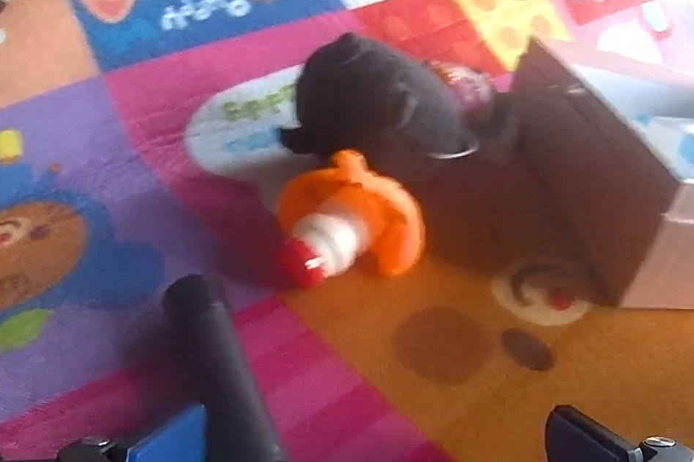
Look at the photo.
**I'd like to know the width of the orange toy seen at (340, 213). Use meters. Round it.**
0.06 m.

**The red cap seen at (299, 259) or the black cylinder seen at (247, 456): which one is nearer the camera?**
The black cylinder.

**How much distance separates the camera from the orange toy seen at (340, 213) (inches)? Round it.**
8 in.

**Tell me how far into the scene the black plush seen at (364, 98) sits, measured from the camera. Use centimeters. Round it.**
23 cm.

